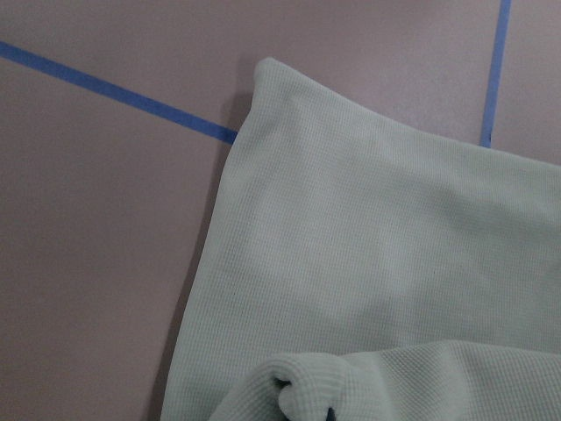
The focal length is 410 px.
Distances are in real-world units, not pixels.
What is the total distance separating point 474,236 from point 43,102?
0.309 meters

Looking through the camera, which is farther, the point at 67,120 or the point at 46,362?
the point at 67,120

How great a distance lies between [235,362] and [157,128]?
0.158 m

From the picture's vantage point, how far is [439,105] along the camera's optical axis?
1.052ft

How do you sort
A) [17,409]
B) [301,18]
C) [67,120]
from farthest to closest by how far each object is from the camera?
1. [301,18]
2. [67,120]
3. [17,409]

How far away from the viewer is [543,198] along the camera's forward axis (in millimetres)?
320

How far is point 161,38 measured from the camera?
28.7cm

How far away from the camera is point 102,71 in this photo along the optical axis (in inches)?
10.72

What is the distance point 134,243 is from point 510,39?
35.0 cm

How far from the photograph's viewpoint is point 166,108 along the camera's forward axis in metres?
0.275

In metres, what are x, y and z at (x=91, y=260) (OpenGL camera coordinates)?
(-0.113, -0.029, -0.244)

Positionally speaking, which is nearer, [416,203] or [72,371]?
[72,371]

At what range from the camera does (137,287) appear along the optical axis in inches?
9.69

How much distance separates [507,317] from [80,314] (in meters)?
0.284

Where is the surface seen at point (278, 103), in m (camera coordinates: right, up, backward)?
(-0.002, 0.078, -0.291)

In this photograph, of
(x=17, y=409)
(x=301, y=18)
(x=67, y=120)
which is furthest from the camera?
(x=301, y=18)

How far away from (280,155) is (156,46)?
0.380ft

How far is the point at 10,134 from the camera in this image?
0.252m

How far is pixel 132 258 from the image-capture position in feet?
0.818

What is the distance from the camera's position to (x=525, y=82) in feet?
1.129

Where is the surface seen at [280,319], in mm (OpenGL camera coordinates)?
(-1, -67, -255)

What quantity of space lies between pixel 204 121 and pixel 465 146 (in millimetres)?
199

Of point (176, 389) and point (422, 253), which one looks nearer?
point (176, 389)
